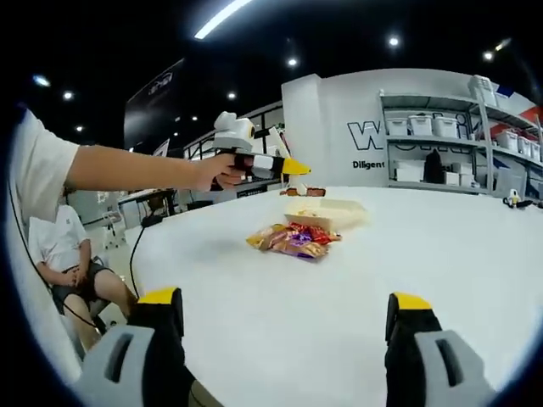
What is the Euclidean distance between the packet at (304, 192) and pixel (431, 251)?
Roughly 248 millimeters in a straight line.
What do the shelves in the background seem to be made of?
The shelves seem to be made of metal.
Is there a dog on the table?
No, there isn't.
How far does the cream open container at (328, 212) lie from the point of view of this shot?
Looks like 487 millimeters.
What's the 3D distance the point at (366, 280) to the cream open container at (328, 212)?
About 313 millimeters apart.
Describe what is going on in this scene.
Two gripper jaws with yellow tips reach over a white table that holds some shiny snack packets and a pale open container. Someone's arm extends from the left holding a device with a yellow tip, while another person sits nearby. Metal shelves with storage bins stand against the wall in the background.
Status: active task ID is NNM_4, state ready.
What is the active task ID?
The active task ID is NNM_4.
